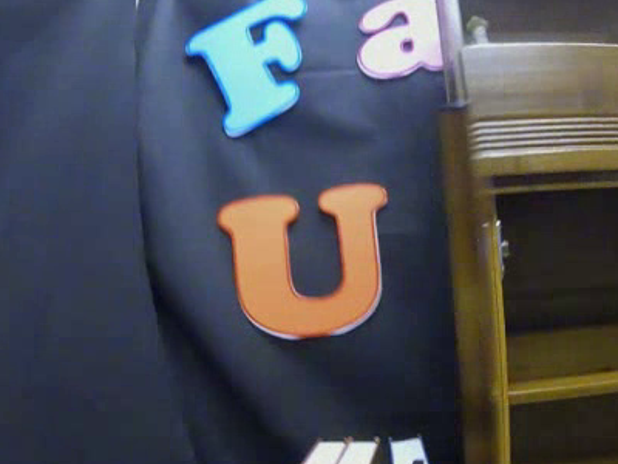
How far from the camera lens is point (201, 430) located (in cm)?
90.5

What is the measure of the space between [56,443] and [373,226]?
2.176 feet

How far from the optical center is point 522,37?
73.2 cm

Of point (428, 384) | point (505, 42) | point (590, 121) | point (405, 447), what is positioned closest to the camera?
point (590, 121)

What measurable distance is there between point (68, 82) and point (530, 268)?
0.868 m

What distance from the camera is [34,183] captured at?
70.5 cm

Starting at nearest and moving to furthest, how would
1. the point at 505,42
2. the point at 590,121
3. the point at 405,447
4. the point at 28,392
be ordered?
1. the point at 590,121
2. the point at 405,447
3. the point at 28,392
4. the point at 505,42

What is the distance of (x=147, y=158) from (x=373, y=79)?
458 millimetres

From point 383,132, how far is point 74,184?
1.796 feet

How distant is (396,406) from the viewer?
0.842m

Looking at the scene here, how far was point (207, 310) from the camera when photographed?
904 millimetres

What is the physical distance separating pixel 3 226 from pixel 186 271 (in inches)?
14.52

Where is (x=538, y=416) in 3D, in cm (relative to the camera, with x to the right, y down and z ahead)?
(36.3, 33.5, 67.8)

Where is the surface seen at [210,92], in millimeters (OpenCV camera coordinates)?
(-207, -320, 954)

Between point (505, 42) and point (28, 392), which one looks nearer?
point (28, 392)

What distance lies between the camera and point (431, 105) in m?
0.856

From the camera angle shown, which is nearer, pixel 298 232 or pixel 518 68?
pixel 518 68

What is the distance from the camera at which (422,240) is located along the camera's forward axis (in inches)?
33.39

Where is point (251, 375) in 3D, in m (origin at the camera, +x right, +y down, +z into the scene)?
(-0.116, 0.296, 0.885)

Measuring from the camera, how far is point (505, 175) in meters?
0.391

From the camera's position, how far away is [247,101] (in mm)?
928

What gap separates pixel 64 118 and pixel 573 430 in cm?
105.2

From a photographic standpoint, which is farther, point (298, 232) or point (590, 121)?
point (298, 232)
